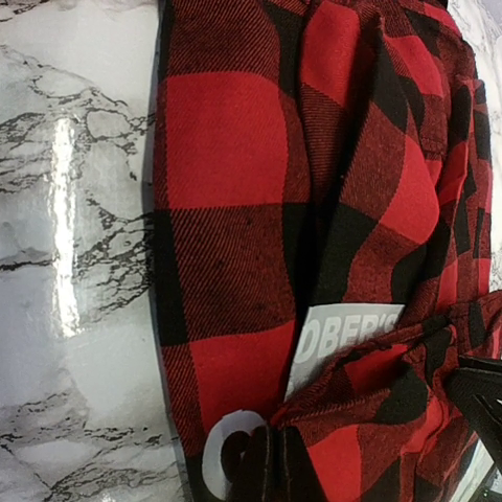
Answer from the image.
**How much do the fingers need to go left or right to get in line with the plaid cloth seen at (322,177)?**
1.5 centimetres right

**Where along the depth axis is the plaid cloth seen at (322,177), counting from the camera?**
11.2 centimetres

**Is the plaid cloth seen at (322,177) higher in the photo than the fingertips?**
yes

